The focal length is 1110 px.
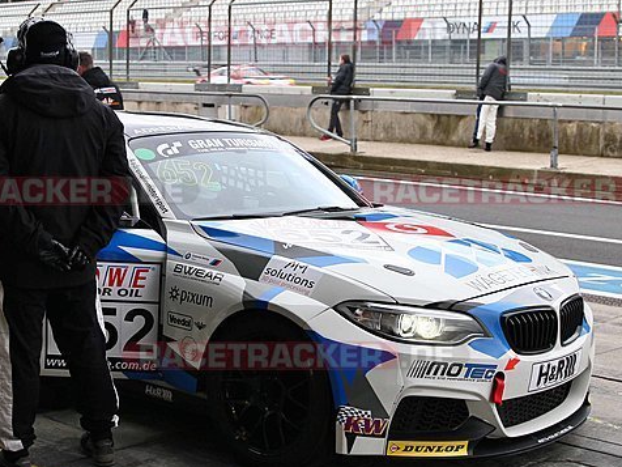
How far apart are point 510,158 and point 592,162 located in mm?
1387

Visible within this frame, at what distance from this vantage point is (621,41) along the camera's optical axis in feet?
67.4

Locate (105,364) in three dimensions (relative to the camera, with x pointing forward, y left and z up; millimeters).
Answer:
(4925, 915, -581)

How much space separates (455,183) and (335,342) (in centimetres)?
1307

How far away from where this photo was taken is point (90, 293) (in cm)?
488

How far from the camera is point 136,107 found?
27.4 meters

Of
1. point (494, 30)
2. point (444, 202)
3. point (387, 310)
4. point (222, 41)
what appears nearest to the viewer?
point (387, 310)

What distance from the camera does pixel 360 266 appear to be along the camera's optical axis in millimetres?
4865

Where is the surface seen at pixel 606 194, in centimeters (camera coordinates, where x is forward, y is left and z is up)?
(1581, -419, 56)

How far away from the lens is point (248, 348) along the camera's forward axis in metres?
4.86

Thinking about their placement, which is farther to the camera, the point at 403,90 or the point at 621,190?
the point at 403,90

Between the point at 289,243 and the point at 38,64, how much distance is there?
4.47 feet

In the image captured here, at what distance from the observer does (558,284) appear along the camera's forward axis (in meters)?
5.26

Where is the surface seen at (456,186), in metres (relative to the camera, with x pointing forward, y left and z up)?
(17.10, -2.24, 0.72)

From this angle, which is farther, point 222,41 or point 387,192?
point 222,41

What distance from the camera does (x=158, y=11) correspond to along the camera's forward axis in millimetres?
27504

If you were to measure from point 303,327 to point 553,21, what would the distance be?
57.9 feet

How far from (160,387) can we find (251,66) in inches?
859

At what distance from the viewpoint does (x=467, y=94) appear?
21636 mm

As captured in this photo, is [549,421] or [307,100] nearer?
[549,421]

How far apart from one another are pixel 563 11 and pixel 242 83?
8.08 meters

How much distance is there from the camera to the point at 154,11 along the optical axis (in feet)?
90.3

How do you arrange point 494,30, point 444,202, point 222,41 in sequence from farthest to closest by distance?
point 222,41 → point 494,30 → point 444,202
